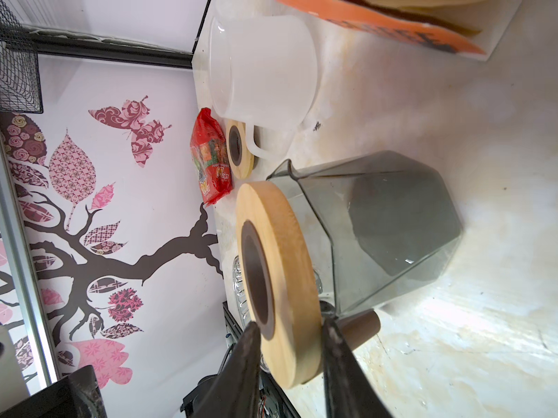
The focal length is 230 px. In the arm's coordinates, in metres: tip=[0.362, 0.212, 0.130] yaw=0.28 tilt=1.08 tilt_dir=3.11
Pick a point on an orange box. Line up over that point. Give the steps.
Orange box: pixel (488, 16)
Spot straight below the gripper: (286, 332)
Error right in the picture ~ 0.010 m
Error up in the picture ~ 0.127 m
Picture right, in the arm's axes = (cos(yaw), sin(yaw)) = (cos(0.28), sin(0.28)) = (0.961, 0.276)
Picture up, in the arm's axes = (-sin(yaw), cos(yaw)) = (-0.276, 0.961)
Move = error right * picture right + error up * picture up = 0.010 * (0.961, 0.276) + 0.127 * (-0.276, 0.961) = (-0.025, 0.125) m
Target = tip + move = (0.362, 0.212) + (-0.025, 0.125) = (0.337, 0.337) m
Length of the move = sqrt((-0.025)**2 + 0.125**2) = 0.127 m
Lined up to begin with (within 0.02 m)? 0.127 >= 0.02, so no
